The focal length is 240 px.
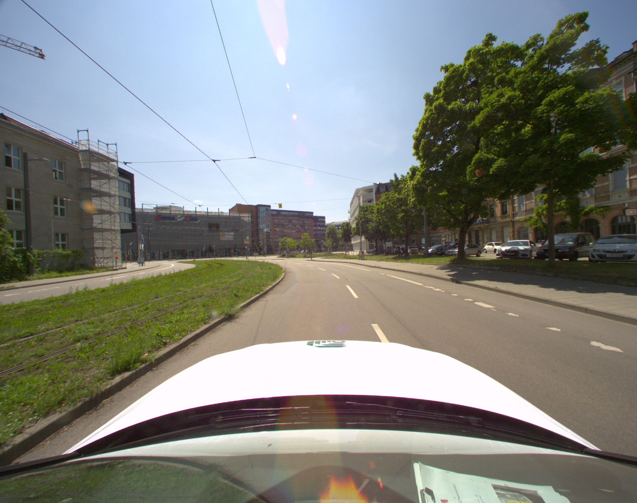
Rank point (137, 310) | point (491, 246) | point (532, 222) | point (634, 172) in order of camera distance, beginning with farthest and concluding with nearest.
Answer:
1. point (491, 246)
2. point (532, 222)
3. point (634, 172)
4. point (137, 310)

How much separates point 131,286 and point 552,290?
53.1 ft

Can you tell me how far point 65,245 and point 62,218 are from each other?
8.67 ft

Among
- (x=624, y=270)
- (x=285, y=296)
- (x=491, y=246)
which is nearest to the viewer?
(x=285, y=296)

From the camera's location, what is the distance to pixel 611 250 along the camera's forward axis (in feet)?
35.7

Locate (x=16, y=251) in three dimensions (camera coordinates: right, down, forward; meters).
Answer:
(-20.38, 0.07, 15.87)

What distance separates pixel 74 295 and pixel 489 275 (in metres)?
17.0

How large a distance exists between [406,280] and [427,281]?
39.3 inches

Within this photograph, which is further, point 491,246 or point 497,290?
point 491,246

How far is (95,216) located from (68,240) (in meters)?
3.23

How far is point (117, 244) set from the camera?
89.3ft

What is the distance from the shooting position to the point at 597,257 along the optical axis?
36.9 feet

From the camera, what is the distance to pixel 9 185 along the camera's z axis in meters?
19.5

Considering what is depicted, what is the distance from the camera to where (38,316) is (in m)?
5.34

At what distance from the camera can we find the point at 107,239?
26019mm

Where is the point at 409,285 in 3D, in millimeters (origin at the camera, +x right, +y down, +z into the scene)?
(3741, 1535, 10367)

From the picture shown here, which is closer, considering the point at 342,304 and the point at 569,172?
the point at 342,304

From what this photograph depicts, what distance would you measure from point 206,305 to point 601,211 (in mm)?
33157

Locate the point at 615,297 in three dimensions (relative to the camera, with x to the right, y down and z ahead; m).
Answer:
(7.47, 1.19, 6.09)

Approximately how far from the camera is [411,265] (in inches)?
796

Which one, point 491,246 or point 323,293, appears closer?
point 323,293

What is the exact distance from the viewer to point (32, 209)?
20922mm

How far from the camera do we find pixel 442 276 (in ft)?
41.2
